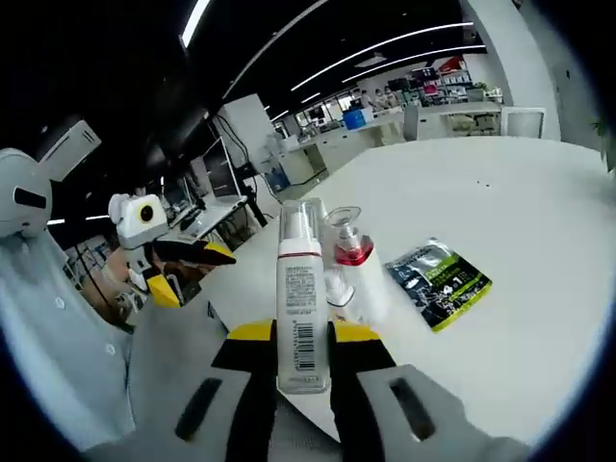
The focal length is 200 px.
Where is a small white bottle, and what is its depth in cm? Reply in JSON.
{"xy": [302, 310], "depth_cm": 10.5}
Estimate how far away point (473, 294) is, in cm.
19.7
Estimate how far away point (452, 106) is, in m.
1.82
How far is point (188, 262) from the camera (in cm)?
24.8
